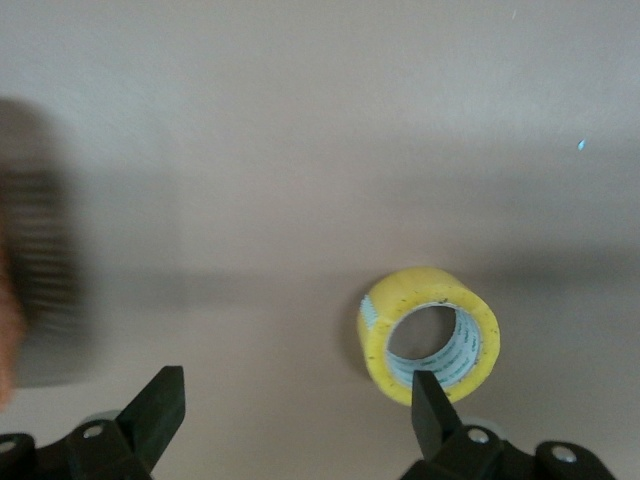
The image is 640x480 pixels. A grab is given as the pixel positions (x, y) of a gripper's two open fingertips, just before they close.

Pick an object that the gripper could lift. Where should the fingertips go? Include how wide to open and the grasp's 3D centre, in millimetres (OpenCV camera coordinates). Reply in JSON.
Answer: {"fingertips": [[417, 320], [429, 247]], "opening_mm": 64, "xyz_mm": [84, 34, 324]}

